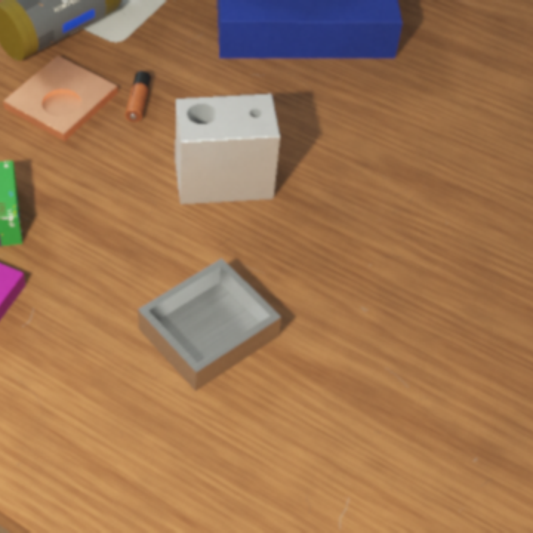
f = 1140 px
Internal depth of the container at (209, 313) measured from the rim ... 2 cm
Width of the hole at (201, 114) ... 2 cm
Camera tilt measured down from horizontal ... 51°
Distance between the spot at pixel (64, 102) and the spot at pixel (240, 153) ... 19 cm
